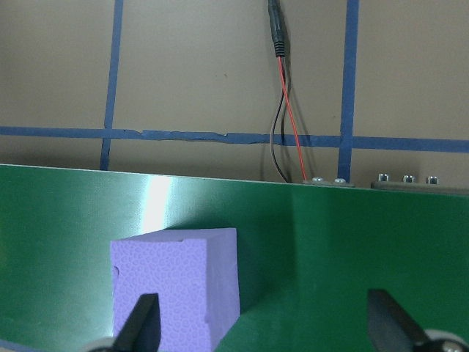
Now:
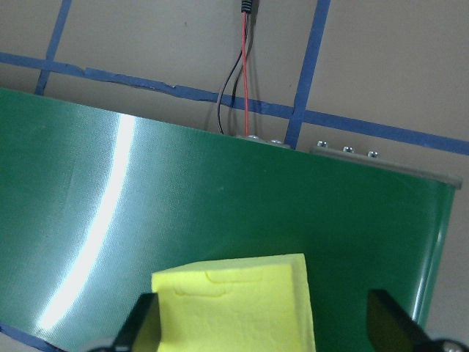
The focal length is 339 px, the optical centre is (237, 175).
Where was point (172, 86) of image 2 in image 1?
[224, 135]
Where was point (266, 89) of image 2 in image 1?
[312, 123]
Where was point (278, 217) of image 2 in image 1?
[357, 250]
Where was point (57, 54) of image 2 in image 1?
[114, 122]
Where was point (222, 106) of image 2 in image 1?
[274, 146]
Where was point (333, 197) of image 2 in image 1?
[404, 226]
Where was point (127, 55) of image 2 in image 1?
[178, 113]
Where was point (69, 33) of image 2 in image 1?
[121, 101]
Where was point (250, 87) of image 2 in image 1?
[297, 124]
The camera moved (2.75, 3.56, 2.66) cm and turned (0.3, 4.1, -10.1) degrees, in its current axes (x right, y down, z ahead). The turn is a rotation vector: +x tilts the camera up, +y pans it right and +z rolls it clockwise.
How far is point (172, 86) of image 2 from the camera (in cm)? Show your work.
In image 1: (224, 135)
Lens distortion: small
Without the rotation = (224, 135) rotated by (-0.3, -4.1, 10.1) degrees = (207, 133)
Parallax in y = 133 − 86 = 47 px
Pixels from centre = 133 − 175 = -42 px
Depth = (focal length × move down − pixels from centre × move ahead) ÷ parallax = (339 × 3.56 − (-42) × 2.66) ÷ 47 = (1206.84 − (-111.72)) ÷ 47 = 1318.56 ÷ 47 = 28.1 cm
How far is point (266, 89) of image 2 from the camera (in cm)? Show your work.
In image 1: (312, 123)
Lens distortion: small
Without the rotation = (312, 123) rotated by (-0.3, -4.1, 10.1) degrees = (295, 137)
Parallax in y = 137 − 89 = 48 px
Pixels from centre = 137 − 175 = -38 px
Depth = (focal length × move down − pixels from centre × move ahead) ÷ parallax = (339 × 3.56 − (-38) × 2.66) ÷ 48 = (1206.84 − (-101.08)) ÷ 48 = 1307.92 ÷ 48 = 27.2 cm
